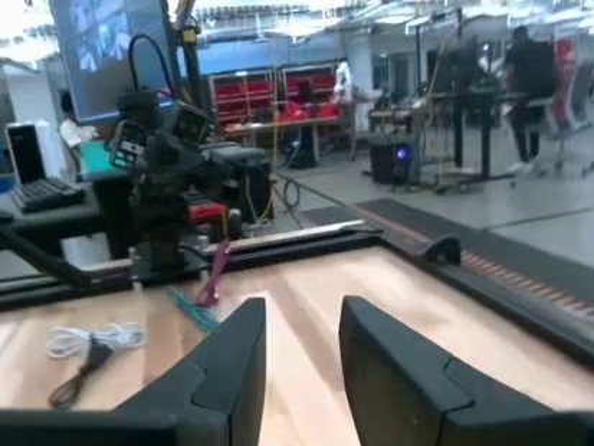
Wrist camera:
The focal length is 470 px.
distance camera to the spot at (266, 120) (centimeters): 560.4
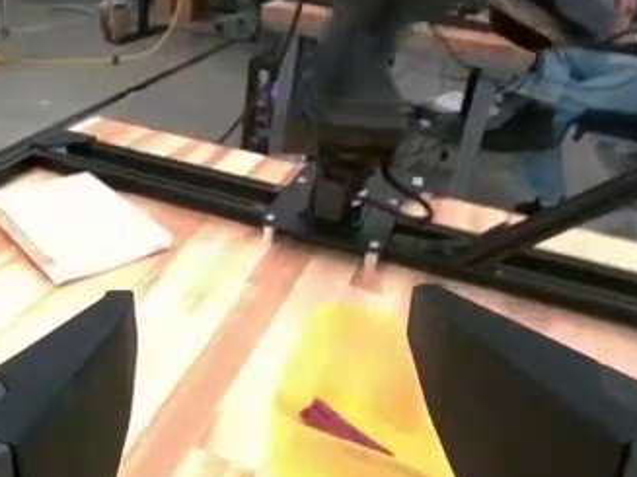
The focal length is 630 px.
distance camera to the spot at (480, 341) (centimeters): 8.8
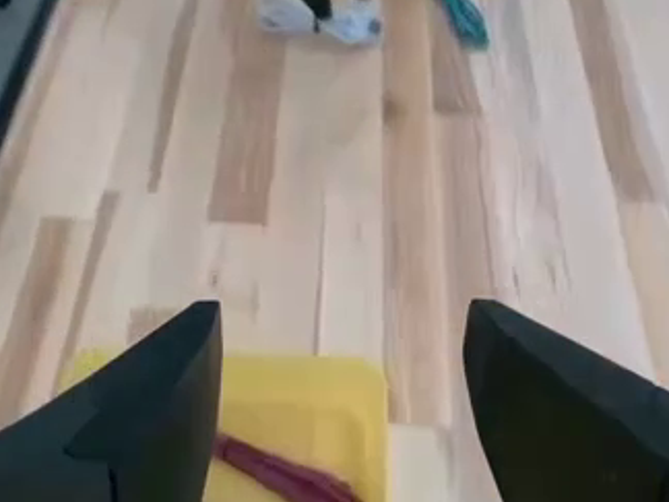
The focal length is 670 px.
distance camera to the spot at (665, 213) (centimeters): 51.0
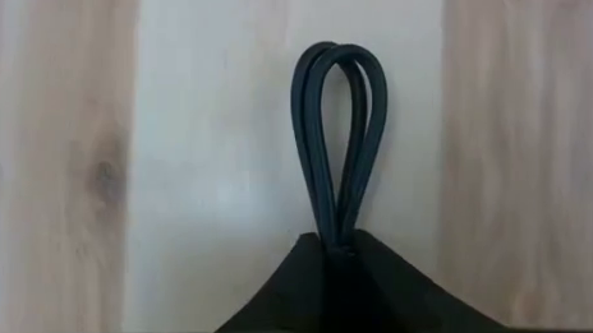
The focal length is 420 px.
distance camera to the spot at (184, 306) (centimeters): 11.5
